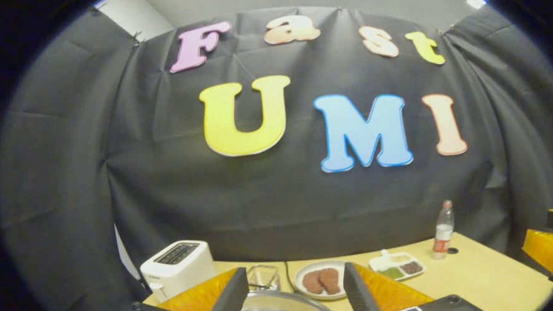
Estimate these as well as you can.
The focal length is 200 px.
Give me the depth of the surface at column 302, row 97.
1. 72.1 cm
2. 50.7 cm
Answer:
1
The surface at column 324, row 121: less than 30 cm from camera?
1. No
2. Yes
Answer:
1
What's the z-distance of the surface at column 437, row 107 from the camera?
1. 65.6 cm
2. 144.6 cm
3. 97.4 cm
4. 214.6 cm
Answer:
1
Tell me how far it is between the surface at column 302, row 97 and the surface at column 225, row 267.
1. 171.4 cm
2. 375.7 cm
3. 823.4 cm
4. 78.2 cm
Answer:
4
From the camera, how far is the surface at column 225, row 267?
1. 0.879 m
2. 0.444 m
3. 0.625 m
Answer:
3
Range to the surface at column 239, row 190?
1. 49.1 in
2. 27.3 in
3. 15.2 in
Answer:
2
